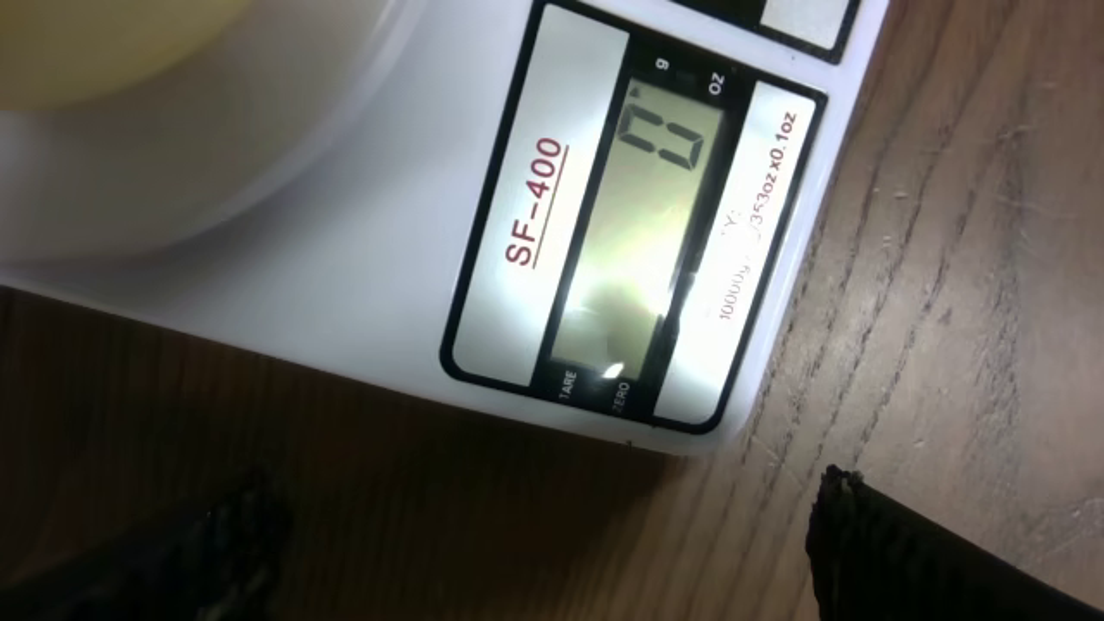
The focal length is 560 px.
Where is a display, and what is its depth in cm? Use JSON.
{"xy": [623, 282], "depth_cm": 10.3}
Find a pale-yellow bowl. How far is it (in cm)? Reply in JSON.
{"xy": [81, 45], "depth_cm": 7.6}
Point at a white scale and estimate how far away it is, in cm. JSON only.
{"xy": [523, 261], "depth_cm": 10.0}
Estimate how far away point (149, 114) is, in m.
0.08
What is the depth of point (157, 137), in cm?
8.1
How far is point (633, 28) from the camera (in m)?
0.10
